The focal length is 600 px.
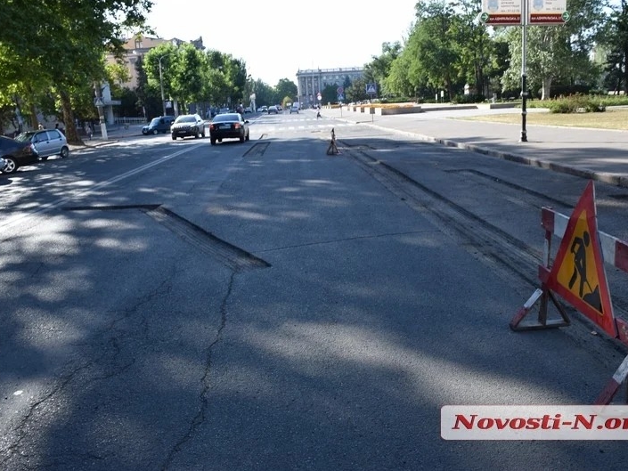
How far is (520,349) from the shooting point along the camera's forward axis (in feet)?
14.6

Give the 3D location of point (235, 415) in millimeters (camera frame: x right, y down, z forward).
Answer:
(-475, 1091, 3650)

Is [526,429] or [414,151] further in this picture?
[414,151]

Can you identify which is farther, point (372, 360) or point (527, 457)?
point (372, 360)

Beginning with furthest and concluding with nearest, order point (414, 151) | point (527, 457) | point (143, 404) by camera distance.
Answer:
point (414, 151) → point (143, 404) → point (527, 457)

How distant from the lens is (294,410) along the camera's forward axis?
145 inches

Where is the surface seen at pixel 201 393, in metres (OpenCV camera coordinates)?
(-0.74, 1.04, 3.96)

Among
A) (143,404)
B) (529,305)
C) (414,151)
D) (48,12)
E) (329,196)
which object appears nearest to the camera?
(143,404)

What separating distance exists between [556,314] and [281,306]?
2445 millimetres

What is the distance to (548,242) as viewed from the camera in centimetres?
495

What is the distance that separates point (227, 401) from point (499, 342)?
2.13 meters

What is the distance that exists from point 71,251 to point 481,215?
607 centimetres

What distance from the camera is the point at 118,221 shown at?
10.3 m

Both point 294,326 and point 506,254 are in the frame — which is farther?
point 506,254

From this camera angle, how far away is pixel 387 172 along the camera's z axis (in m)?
15.5

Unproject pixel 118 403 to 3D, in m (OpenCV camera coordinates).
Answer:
(-1.26, 1.08, 3.89)

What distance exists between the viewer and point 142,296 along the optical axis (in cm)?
609

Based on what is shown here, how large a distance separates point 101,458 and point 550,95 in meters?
73.8

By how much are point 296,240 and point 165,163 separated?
14.1 m

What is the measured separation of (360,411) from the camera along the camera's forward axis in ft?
11.9

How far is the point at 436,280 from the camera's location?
20.3 feet

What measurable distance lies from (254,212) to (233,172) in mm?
6646

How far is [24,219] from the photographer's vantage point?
11.1 metres
